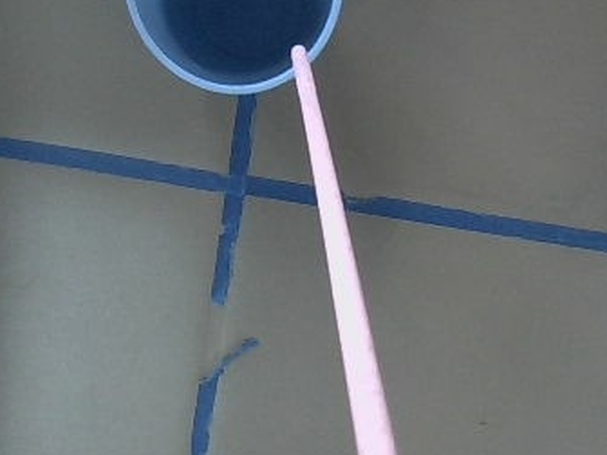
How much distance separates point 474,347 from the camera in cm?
43.9

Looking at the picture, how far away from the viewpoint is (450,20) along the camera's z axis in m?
0.410

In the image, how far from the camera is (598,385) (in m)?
0.444

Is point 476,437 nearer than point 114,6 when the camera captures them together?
No

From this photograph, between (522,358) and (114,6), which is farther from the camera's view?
(522,358)

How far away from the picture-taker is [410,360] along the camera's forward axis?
440mm

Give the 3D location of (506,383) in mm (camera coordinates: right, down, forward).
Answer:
(109, 84, 443)

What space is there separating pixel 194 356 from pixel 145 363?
0.026 meters

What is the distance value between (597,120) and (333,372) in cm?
18.5

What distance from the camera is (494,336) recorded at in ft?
1.438

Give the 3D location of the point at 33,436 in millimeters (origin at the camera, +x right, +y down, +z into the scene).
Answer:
(-144, 112, 446)

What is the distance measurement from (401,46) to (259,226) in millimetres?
112

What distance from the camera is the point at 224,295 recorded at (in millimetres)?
434

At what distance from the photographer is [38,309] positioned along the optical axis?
1.425 feet

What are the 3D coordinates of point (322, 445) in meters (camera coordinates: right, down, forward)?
(0.010, 0.118, 0.449)

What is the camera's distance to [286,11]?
0.408 meters

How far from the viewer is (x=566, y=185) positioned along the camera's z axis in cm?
42.5

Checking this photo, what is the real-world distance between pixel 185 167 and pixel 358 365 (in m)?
0.267

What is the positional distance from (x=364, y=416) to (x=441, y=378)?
0.291m

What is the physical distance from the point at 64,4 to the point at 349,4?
13.4 centimetres
